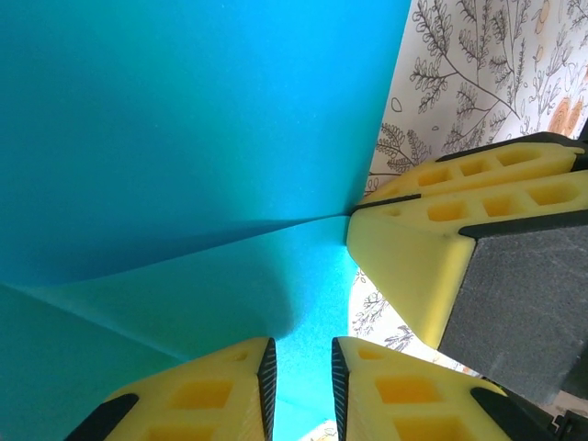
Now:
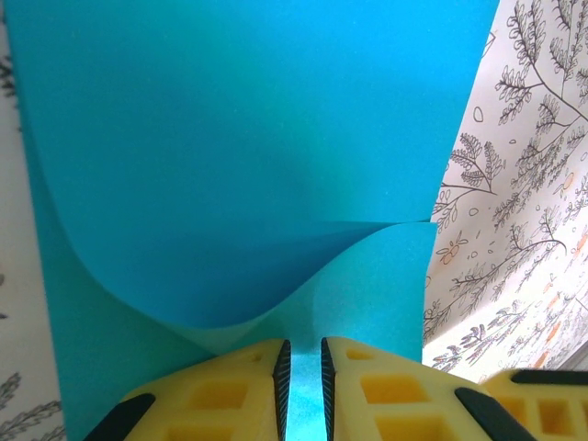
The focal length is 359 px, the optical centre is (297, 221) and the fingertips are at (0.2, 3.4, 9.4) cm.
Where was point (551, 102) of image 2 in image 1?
[468, 89]
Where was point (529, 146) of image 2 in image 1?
[453, 131]
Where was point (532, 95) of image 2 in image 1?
[448, 83]
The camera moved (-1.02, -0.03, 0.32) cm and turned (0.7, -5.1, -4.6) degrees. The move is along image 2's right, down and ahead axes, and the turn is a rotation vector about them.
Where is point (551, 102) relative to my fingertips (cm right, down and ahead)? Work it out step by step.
Same point in image 1: (468, 89)
Lens distortion: small
Without the rotation = (468, 89) rotated by (-0.7, 5.1, 4.6) degrees = (519, 104)
Shift in x = 519 - 551 = -32 px
Pixels from centre = 519 - 297 = 222 px
Depth = (focal length × move right - pixels from centre × move ahead) / shift = (359 × (-1.02) - 222 × 0.32) / (-32) = (-366.18 - 71.04) / (-32) = -437.22 / (-32) = 13.7 cm
Right of the camera = (x - centre x) × depth / focal length = (551 - 297) × 13.7 / 359 = 9.7 cm
Down from the camera = (y - centre y) × depth / focal length = (102 - 221) × 13.7 / 359 = -4.5 cm
Offset = (right, down, depth) - fingertips = (9.7, -4.5, 13.7) - (0.2, 3.4, 9.4) = (9.5, -7.9, 4.3) cm
Would closing now pinch that exact spot? no
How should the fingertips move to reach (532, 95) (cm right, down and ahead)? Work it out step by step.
Same point in image 1: (448, 83)
Lens distortion: small
Without the rotation = (448, 83) rotated by (-0.7, 5.1, 4.6) degrees = (497, 96)
Shift in x = 497 - 532 = -35 px
Pixels from centre = 497 - 297 = 200 px
Depth = (focal length × move right - pixels from centre × move ahead) / shift = (359 × (-1.02) - 200 × 0.32) / (-35) = (-366.18 - 64) / (-35) = -430.18 / (-35) = 12.3 cm
Right of the camera ≈ 8.2 cm
Down from the camera ≈ -4.4 cm
Offset = (right, down, depth) - fingertips = (8.2, -4.4, 12.3) - (0.2, 3.4, 9.4) = (8.0, -7.8, 2.9) cm
Would closing now pinch that exact spot? no
